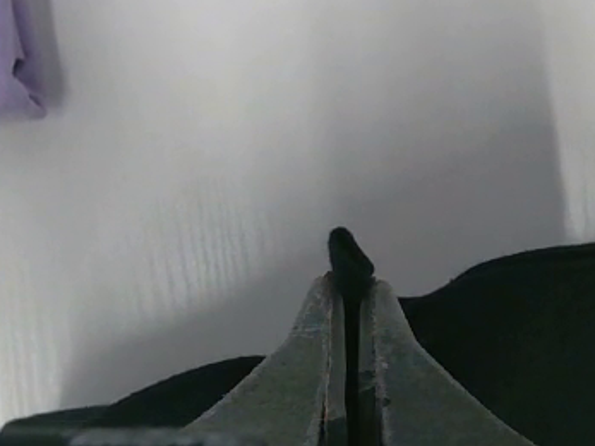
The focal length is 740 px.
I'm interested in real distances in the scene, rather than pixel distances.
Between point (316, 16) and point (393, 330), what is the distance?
0.623ft

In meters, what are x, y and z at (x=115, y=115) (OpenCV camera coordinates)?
(-0.067, -0.040, 0.281)

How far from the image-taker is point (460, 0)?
272 mm

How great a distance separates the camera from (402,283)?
0.28 metres

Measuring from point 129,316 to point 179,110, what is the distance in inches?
3.10

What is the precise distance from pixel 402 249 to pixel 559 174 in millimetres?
66

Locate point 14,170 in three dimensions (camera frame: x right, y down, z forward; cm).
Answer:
(-10.4, -2.0, 28.4)

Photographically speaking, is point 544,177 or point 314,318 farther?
point 544,177

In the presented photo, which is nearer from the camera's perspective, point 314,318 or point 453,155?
point 314,318

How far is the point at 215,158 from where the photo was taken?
0.28 m

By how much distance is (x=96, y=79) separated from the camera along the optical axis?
28.2 cm

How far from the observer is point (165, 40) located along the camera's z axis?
280 millimetres

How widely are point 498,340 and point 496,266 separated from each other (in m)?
0.03

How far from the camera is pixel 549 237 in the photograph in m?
0.27

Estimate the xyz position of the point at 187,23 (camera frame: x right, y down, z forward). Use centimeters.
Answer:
(-4.0, -7.5, 27.9)

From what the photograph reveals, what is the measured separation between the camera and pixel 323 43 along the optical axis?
10.87 inches

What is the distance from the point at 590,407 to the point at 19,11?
10.11 inches

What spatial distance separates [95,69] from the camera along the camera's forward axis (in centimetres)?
28.1

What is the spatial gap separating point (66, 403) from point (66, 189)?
80mm

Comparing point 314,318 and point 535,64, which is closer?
point 314,318

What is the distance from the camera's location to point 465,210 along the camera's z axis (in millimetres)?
274
